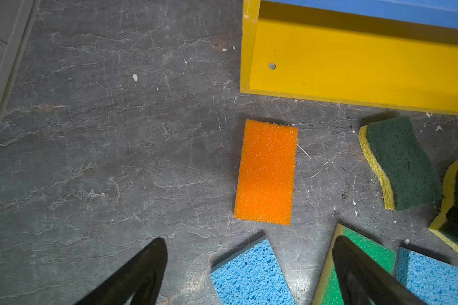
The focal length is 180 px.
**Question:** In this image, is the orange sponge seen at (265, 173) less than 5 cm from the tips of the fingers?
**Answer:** No

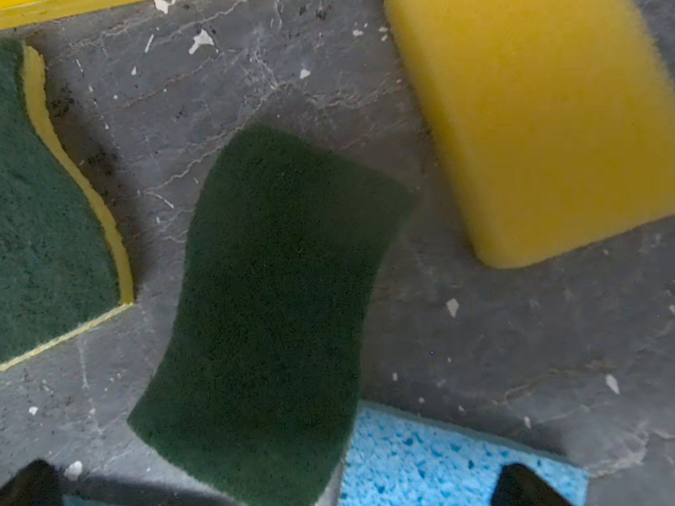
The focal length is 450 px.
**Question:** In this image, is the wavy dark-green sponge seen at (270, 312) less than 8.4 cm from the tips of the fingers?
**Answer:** Yes

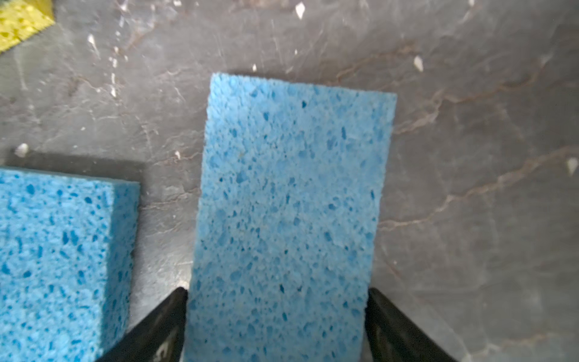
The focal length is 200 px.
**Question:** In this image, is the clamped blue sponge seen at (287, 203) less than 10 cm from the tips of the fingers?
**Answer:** Yes

